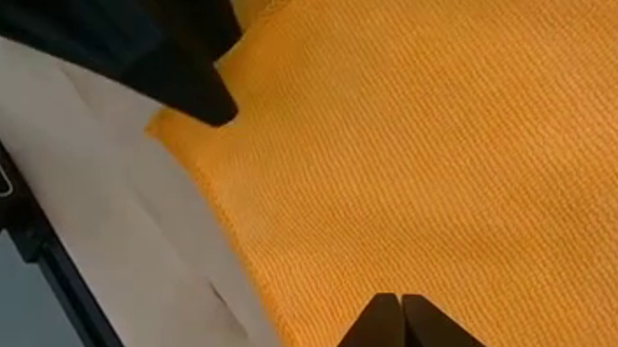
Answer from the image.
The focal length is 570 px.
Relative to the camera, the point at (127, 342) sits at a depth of 9.9 inches.
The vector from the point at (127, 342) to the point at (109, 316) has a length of 0.6 inches.
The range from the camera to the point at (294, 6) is 8.5 inches.
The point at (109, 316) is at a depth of 10.2 inches.
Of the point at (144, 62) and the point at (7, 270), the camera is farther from the point at (7, 270).
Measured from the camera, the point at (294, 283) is 8.2 inches away.
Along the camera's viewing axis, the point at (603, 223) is 6.0 inches out.
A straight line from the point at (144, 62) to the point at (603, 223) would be 5.5 inches long.
